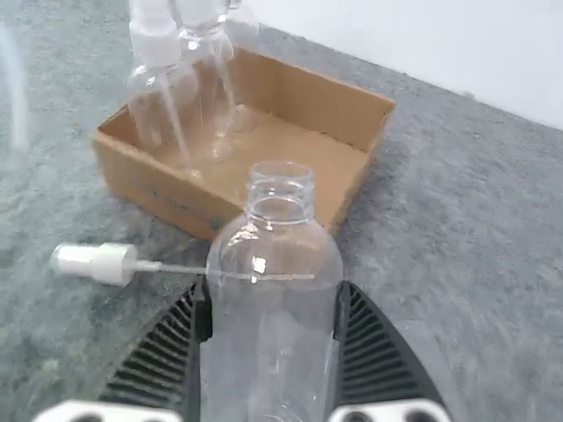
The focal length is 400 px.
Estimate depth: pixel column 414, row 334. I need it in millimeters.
The camera is 245 millimeters from pixel column 414, row 334.

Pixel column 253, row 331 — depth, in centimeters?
About 12.2 centimeters from the camera.

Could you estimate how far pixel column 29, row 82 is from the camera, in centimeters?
It's about 35.4 centimeters away.

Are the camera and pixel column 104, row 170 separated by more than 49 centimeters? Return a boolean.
False

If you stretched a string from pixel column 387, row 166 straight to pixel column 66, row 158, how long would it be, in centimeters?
Best guess: 25.3 centimeters.

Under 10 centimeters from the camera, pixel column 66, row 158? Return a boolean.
False

